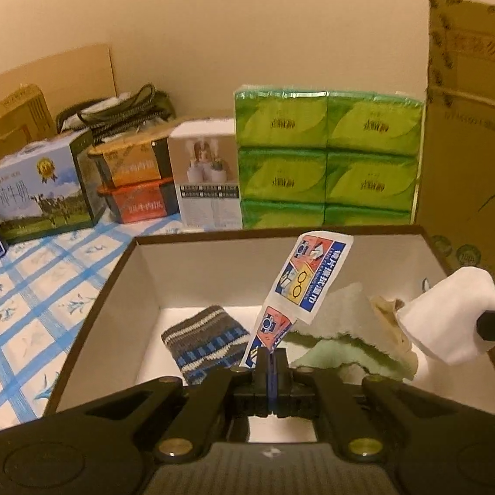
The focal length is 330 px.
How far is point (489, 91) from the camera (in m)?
0.273
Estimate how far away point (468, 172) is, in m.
0.351
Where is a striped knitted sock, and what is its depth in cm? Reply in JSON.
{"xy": [204, 339], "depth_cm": 35.6}
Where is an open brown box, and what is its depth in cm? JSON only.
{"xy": [106, 296], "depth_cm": 29.0}
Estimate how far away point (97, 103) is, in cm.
121.7
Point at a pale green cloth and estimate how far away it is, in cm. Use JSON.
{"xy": [345, 352], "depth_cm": 30.0}
